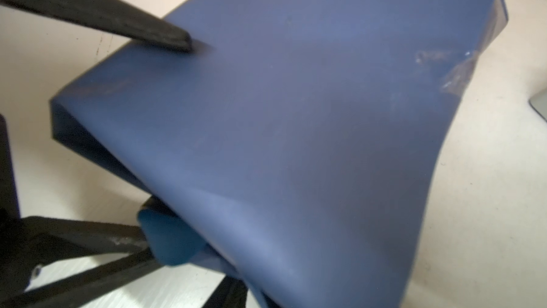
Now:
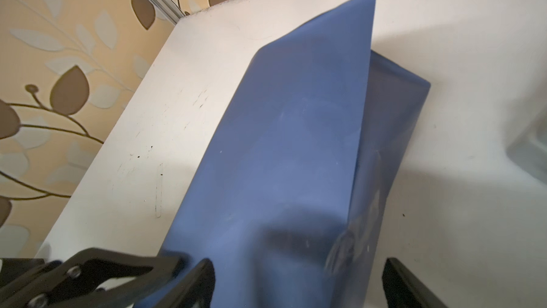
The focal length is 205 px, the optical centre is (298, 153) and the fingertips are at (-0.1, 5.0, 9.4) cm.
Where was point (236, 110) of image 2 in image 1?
out of view
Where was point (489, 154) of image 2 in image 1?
[514, 99]
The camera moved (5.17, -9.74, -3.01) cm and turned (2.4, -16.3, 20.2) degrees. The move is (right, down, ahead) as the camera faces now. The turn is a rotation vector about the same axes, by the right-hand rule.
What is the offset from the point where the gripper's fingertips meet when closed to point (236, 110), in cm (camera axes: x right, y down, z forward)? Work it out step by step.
Same point in image 1: out of view, so can't triangulate
Depth by eye ≈ 15.8 cm
Right of the camera ≈ -4.8 cm
Down from the camera ≈ -3.1 cm
Offset = (right, down, depth) - fingertips = (-4.8, -3.1, 15.8) - (-0.1, 5.0, 9.4) = (-4.7, -8.1, 6.4) cm
Would closing now pinch that exact spot? no
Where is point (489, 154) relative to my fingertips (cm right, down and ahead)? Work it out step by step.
Same point in image 1: (514, 99)
Lens distortion: small
Without the rotation = (514, 99) rotated by (-2.4, 16.3, -20.2) degrees = (632, -29)
Shift in y = -29 - 154 = -183 px
Pixels from centre = -29 - 153 = -182 px
Depth = (focal length * move down - pixels from centre * move ahead) / shift = (205 * (-9.74) - (-182) * (-3.01)) / (-183) = (-1996.7 - 547.82) / (-183) = -2544.52 / (-183) = 13.9 cm
Right of the camera = (x - centre x) * depth / focal length = (489 - 298) * 13.9 / 205 = 13.0 cm
Down from the camera = (y - centre y) * depth / focal length = (154 - 153) * 13.9 / 205 = 0.1 cm
Offset = (right, down, depth) - fingertips = (13.0, 0.1, 13.9) - (-0.1, 5.0, 9.4) = (13.1, -4.9, 4.5) cm
Would closing now pinch that exact spot? no
